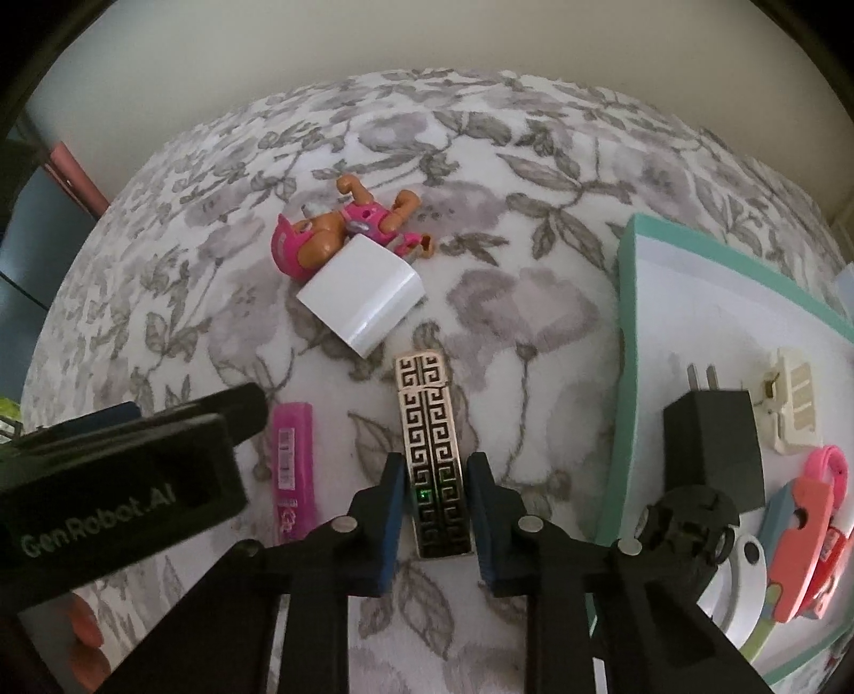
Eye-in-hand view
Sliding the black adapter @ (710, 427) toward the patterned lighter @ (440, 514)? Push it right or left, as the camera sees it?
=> left
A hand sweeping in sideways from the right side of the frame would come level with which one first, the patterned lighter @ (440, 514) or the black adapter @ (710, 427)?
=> the black adapter
